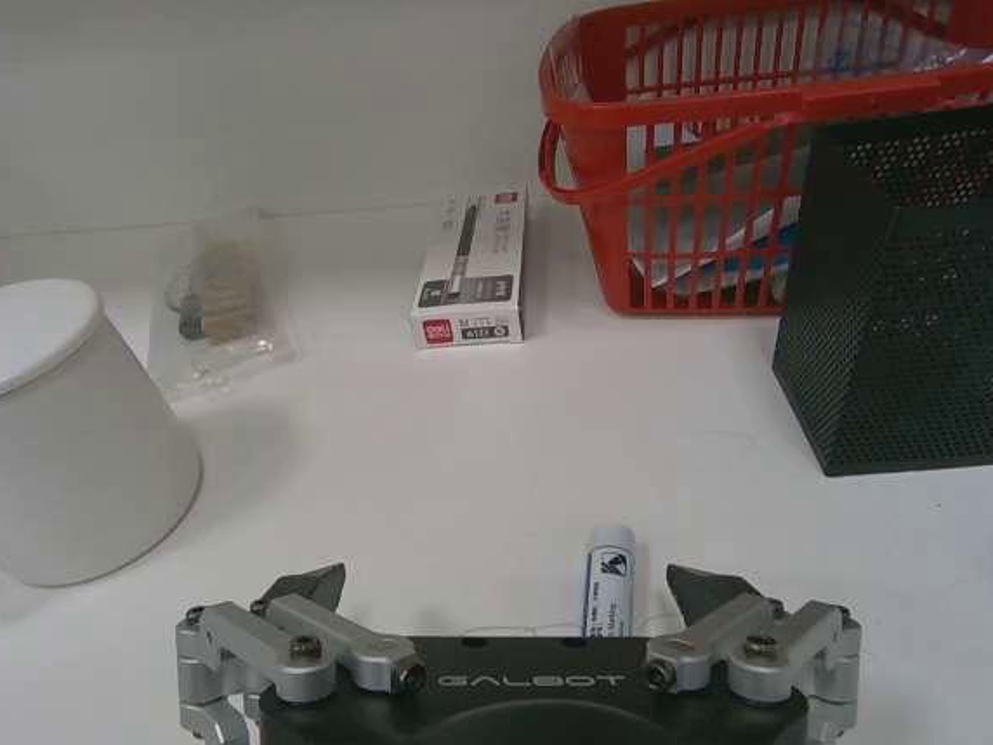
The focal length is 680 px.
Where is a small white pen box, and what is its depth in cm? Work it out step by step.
Location: (474, 271)
Opposite edges: (422, 267), (521, 269)
Size in the image = √((521 - 422)² + (269 - 267)²) = 99 px
True size ≈ 5.8 cm
Distance = focal length × true size / size in the image = 680 × 5.8 / 99 = 39.8 cm
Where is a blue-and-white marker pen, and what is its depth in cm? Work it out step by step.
Location: (608, 586)
Opposite edges: (585, 581), (634, 581)
Size in the image = 634 - 585 = 49 px
True size ≈ 1.6 cm
Distance = focal length × true size / size in the image = 680 × 1.6 / 49 = 22.2 cm
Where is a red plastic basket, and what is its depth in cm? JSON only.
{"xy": [709, 131], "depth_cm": 27.0}
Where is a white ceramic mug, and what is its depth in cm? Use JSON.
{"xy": [40, 426], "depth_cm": 23.7}
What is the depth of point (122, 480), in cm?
26.6
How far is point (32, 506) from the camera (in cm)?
24.9
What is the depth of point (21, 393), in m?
0.228
